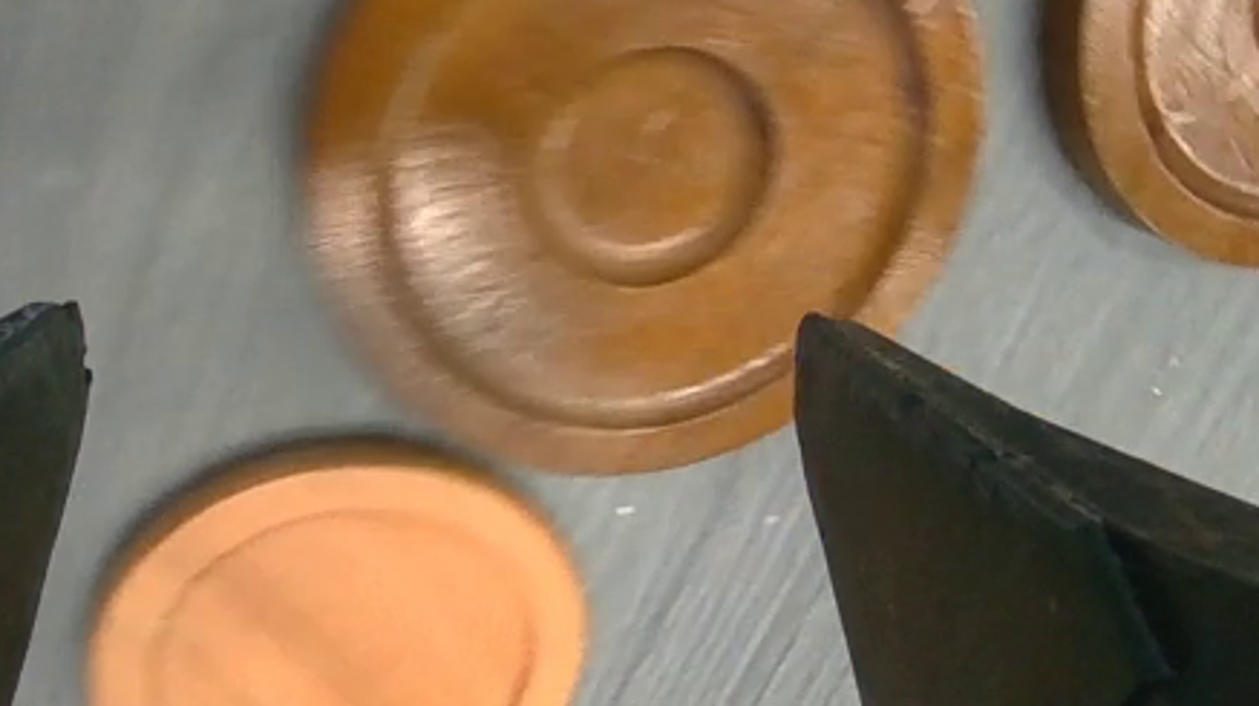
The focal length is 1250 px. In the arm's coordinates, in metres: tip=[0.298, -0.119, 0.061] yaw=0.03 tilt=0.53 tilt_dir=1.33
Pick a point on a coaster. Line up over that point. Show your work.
Coaster: at (649, 122)
Going straight down, the gripper lands at: (397, 206)
Offset right in the picture ≈ 0.039 m
Offset up in the picture ≈ 0.011 m
Picture right, in the arm's axes = (cos(yaw), sin(yaw)) = (cos(0.03), sin(0.03)) = (1.000, 0.030)
Picture up, in the arm's axes = (-sin(yaw), cos(yaw)) = (-0.030, 1.000)
Move = offset right · picture right + offset up · picture up = 0.039 · (1.000, 0.030) + 0.011 · (-0.030, 1.000) = (0.039, 0.012) m
Goal = tip + move = (0.298, -0.119) + (0.039, 0.012) = (0.337, -0.107) m
Length of the move = √(0.039² + 0.012²) = 0.041 m
Lined up already (within 0.02 m)? 0.041 ≥ 0.02, so no
